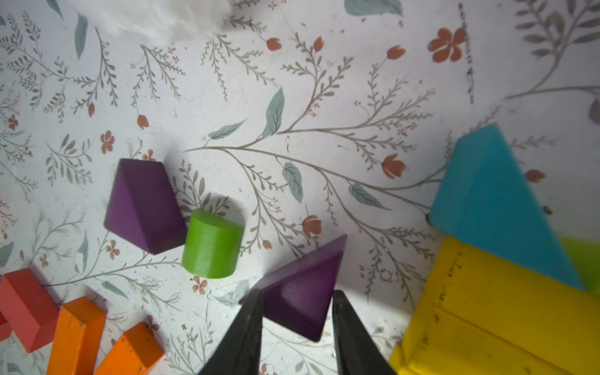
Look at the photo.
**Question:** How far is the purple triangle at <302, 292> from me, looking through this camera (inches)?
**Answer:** 3.8 inches

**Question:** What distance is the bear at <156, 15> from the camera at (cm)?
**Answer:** 8.9 centimeters

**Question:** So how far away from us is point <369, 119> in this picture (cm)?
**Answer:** 11.3 centimeters

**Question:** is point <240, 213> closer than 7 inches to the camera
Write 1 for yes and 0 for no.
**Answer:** 1

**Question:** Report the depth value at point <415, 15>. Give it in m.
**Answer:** 0.107 meters

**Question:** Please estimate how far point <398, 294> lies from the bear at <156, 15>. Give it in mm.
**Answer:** 167 millimeters

